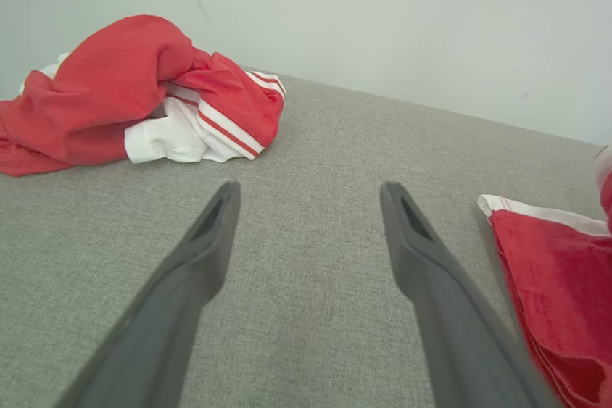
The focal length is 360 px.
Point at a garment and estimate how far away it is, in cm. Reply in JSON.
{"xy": [56, 129], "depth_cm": 21.8}
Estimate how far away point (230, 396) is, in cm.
15.4
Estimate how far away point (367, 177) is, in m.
0.276
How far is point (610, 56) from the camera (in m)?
0.536
